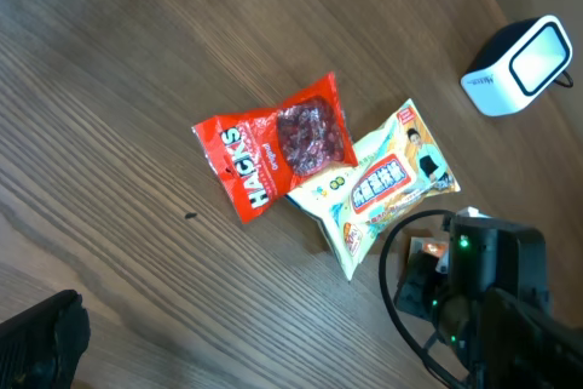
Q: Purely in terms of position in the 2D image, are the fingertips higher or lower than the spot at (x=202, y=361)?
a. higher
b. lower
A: a
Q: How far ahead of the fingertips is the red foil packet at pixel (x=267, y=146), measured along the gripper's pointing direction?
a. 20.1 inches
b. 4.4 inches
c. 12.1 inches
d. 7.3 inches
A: c
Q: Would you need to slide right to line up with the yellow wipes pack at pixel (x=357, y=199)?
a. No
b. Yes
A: b
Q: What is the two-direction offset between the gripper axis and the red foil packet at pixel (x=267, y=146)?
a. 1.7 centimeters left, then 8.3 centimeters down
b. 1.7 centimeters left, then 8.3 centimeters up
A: a
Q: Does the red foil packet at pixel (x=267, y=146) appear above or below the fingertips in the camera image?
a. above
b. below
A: a
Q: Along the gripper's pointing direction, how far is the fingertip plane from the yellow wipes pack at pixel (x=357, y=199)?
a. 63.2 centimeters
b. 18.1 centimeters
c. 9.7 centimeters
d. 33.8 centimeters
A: d
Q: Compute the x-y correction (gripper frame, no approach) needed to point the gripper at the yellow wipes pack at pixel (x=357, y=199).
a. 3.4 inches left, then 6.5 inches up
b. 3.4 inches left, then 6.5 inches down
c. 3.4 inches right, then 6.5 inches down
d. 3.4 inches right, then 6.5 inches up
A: c
